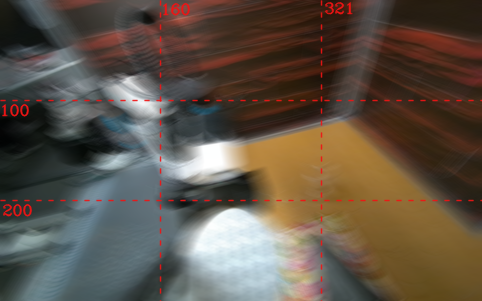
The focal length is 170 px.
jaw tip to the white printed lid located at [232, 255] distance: 0.014 metres.
